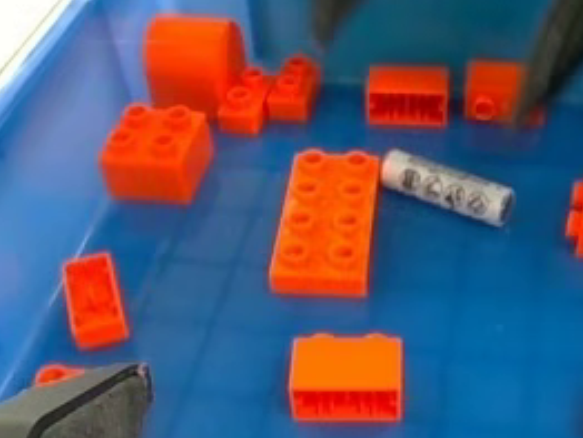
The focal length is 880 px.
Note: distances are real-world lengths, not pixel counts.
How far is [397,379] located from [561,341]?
0.056 meters

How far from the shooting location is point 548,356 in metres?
0.250

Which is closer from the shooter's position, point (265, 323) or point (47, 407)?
point (47, 407)

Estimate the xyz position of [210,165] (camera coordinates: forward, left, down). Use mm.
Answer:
(331, 29, -19)

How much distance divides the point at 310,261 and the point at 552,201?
0.090 m

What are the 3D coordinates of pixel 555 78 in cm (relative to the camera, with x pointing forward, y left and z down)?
(25.0, -7.5, -4.0)

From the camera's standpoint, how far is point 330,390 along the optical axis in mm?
234

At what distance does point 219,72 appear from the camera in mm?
344

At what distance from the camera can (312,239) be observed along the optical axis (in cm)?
28.5

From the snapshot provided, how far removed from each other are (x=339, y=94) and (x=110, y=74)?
9.0cm

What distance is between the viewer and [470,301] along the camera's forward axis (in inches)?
10.58

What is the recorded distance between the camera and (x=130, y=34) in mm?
341

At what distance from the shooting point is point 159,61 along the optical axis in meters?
0.346

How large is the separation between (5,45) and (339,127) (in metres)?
0.167

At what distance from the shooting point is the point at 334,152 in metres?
0.332

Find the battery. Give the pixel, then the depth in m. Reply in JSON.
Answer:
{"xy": [448, 190], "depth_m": 0.294}

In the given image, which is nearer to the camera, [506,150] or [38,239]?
[38,239]

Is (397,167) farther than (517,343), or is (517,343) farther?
(397,167)
